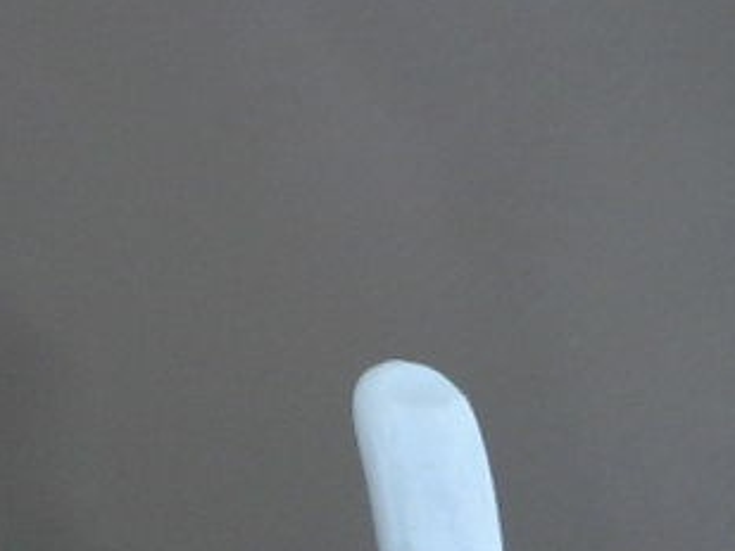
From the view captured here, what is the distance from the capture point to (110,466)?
243 mm

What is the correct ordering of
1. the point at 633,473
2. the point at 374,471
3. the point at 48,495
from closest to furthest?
the point at 374,471 → the point at 48,495 → the point at 633,473

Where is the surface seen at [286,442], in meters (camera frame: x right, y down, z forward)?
(-0.018, 0.037, 0.250)

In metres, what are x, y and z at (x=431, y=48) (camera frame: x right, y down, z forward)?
(0.015, -0.055, 0.263)

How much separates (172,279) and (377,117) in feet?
0.198

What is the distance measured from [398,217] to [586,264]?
0.154 ft

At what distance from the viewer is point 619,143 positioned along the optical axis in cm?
26.9

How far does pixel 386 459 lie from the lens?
13.8cm

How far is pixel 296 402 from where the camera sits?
251mm

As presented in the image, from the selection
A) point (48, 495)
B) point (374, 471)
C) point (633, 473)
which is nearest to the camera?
point (374, 471)

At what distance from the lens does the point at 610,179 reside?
26.8cm

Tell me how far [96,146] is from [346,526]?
10.1cm

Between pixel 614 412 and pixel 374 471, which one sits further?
pixel 614 412

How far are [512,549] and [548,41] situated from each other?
12.0cm

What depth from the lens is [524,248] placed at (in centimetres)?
26.3

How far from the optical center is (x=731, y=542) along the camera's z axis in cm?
26.6

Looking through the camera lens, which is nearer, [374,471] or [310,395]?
[374,471]

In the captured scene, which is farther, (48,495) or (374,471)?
(48,495)

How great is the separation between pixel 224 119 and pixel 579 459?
114 millimetres

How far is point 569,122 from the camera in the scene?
26.7 centimetres

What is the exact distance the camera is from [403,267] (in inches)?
10.14

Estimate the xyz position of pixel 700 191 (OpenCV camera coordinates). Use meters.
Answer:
(0.082, -0.021, 0.272)

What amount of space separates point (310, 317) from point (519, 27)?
0.088 metres
